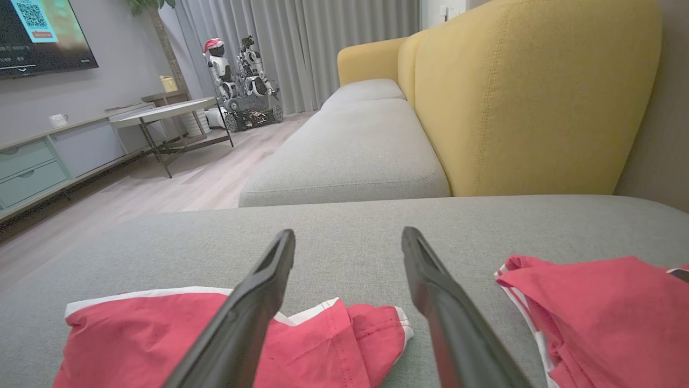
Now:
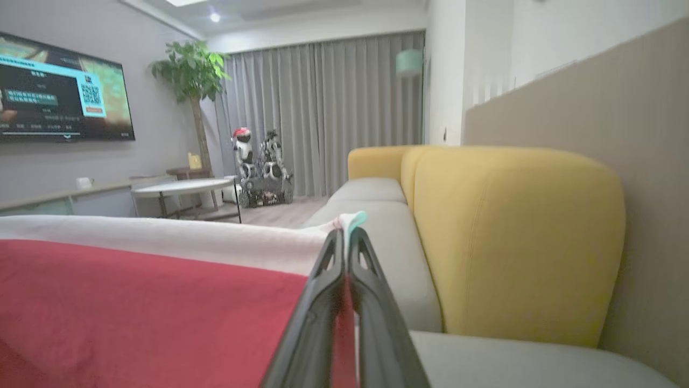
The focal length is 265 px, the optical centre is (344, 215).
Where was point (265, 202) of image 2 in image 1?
[254, 123]
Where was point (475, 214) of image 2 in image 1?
[491, 61]
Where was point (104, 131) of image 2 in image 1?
[61, 59]
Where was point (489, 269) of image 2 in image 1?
[505, 125]
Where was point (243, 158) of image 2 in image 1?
[221, 75]
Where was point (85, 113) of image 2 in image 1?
[33, 39]
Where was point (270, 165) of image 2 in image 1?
[252, 80]
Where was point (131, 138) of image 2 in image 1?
[93, 64]
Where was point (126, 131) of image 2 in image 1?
[85, 57]
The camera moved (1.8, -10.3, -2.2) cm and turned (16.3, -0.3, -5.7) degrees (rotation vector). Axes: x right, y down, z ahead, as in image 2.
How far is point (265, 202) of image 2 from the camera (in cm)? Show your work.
In image 1: (254, 123)
Lens distortion: small
Without the rotation = (254, 123) rotated by (-16.3, 0.3, 5.7) degrees = (266, 194)
Disparity in y = 194 - 202 = -8 px, too small to triangulate
Estimated depth: about 347.5 cm
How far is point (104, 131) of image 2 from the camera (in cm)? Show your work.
In image 1: (61, 59)
Lens distortion: too large to triangulate
Estimated depth: about 228.0 cm
